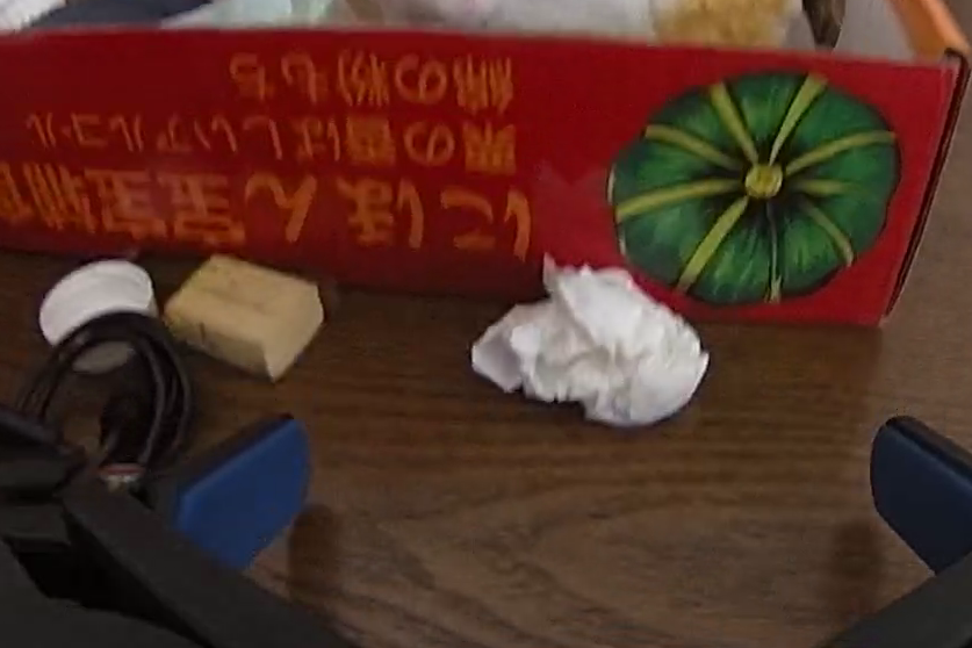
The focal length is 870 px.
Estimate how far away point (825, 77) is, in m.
0.157
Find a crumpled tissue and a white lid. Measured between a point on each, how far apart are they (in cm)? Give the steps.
Crumpled tissue: pixel (592, 350), depth: about 17.0 cm
White lid: pixel (95, 297), depth: about 18.3 cm
Gap across the image: about 12.0 cm
Depth gap = 18.3 - 17.0 = 1.3 cm
Distance = sqrt(gap across the image^2 + depth gap^2) = sqrt(12.0^2 + 1.3^2) = 12.1 cm
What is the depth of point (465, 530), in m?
0.152
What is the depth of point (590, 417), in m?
0.172
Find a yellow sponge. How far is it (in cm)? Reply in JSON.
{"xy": [244, 311], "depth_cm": 17.9}
